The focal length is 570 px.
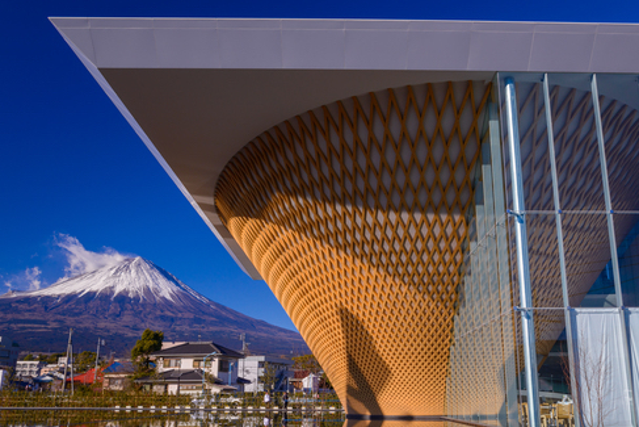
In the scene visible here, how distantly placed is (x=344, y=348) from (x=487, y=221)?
14.0m

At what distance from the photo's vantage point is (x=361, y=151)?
19933mm

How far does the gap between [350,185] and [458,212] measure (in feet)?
13.4

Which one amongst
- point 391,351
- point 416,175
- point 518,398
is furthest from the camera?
point 391,351

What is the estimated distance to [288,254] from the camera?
26886 mm

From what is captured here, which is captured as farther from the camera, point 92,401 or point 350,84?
point 92,401

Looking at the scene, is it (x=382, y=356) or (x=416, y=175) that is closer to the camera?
(x=416, y=175)

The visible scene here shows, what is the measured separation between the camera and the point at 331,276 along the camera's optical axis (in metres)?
25.7

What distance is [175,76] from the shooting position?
1612 cm

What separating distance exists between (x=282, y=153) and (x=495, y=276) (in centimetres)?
938

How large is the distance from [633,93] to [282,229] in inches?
603

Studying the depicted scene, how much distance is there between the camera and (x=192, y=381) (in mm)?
56810

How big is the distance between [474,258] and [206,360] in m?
49.0

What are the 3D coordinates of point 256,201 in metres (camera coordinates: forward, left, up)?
(25.57, 2.77, 0.54)

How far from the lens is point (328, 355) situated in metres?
30.8

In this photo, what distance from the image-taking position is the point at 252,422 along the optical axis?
89.1ft

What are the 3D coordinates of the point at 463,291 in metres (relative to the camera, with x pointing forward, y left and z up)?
(22.05, -5.61, -3.00)

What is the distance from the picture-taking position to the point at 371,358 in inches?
1103

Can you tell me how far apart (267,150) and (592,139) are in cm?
1155

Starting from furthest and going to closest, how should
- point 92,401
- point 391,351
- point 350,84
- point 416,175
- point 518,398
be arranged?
point 92,401 → point 391,351 → point 416,175 → point 350,84 → point 518,398

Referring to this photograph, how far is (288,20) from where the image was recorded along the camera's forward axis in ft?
48.7

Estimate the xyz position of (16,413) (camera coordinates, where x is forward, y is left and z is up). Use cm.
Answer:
(3498, 1754, -1154)

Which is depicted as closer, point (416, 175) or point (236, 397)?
point (416, 175)
